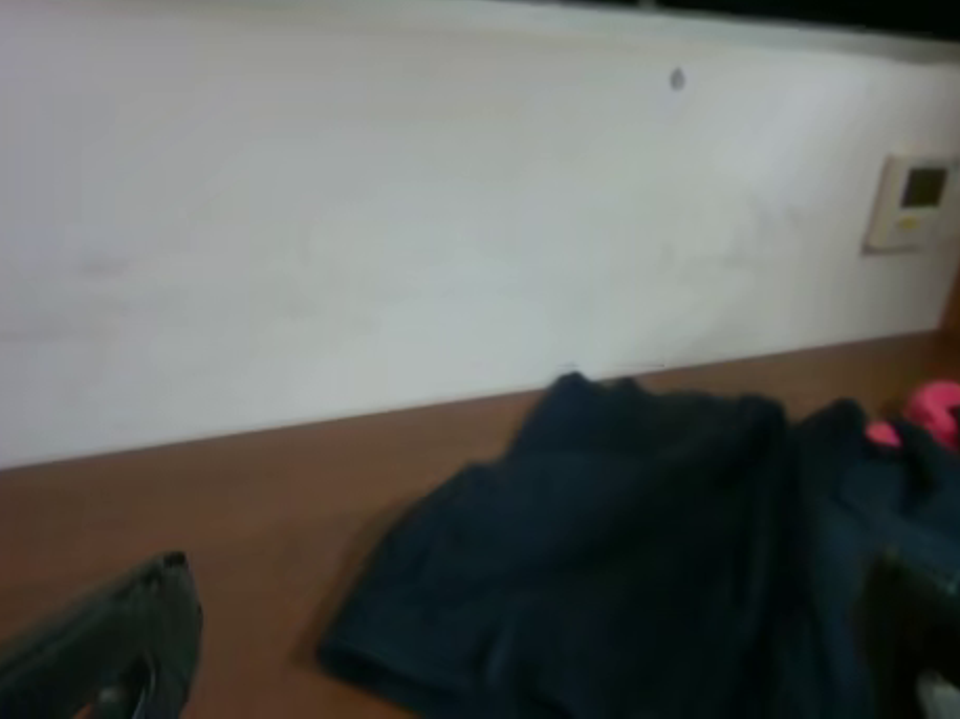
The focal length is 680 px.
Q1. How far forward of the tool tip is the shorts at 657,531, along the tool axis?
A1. 32.5cm

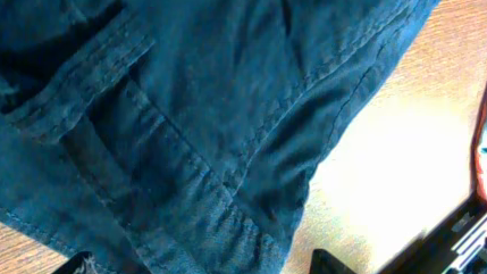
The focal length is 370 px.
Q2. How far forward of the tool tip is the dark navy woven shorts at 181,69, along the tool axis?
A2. 3.4cm

